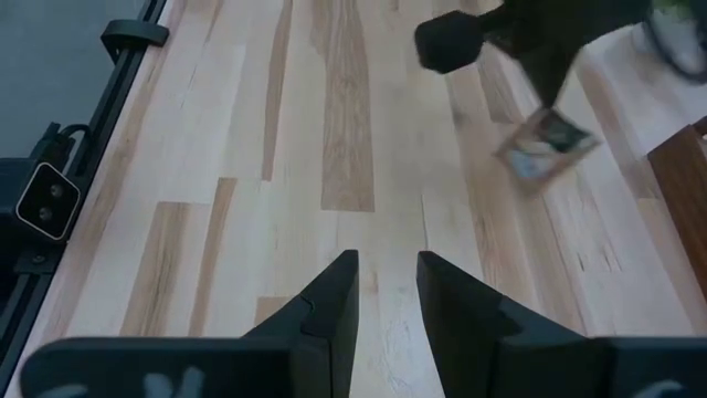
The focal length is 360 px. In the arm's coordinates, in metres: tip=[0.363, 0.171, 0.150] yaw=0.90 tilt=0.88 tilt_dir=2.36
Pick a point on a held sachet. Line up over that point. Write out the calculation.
Held sachet: at (544, 145)
Spot straight below the gripper: (338, 343)
Error right in the image ~ 0.171 m
Error up in the image ~ 0.160 m
Image right, in the arm's axes = (cos(yaw), sin(yaw)) = (cos(0.90), sin(0.90)) = (0.622, 0.783)
Image up, in the arm's axes = (-sin(yaw), cos(yaw)) = (-0.783, 0.622)
Move = error right * image right + error up * image up = 0.171 * (0.622, 0.783) + 0.160 * (-0.783, 0.622) = (-0.019, 0.233) m
Goal = tip + move = (0.363, 0.171) + (-0.019, 0.233) = (0.344, 0.404) m
Length of the move = sqrt((-0.019)**2 + 0.233**2) = 0.234 m
Lined up to begin with (within 0.02 m)? 0.234 >= 0.02, so no
